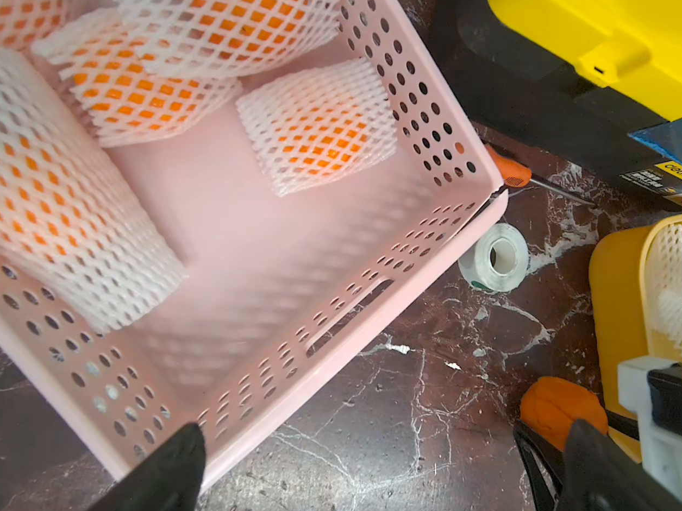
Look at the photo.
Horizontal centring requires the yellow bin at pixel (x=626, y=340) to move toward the left.
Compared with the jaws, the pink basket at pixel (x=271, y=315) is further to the left in the image.
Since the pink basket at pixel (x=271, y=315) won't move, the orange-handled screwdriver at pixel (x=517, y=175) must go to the left in the image to meet it.
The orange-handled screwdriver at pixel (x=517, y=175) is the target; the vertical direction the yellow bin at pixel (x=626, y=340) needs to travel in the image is up.
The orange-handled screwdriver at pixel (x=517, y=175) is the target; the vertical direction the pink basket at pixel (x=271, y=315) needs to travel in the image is up.
